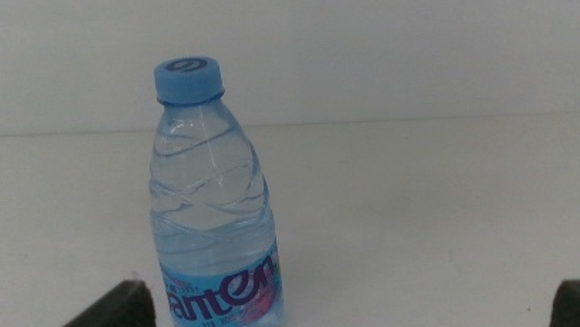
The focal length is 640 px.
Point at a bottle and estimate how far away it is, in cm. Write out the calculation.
Location: (211, 214)
Edges: (151, 215), (268, 197)
Apparent size = √((268 − 151)² + (215 − 197)²) = 118 px
Physical size ≈ 6.2 cm
Depth = focal length × physical size ÷ apparent size = 640 × 6.2 ÷ 118 = 33.6 cm
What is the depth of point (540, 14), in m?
0.592
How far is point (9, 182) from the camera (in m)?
0.585
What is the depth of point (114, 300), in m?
0.106
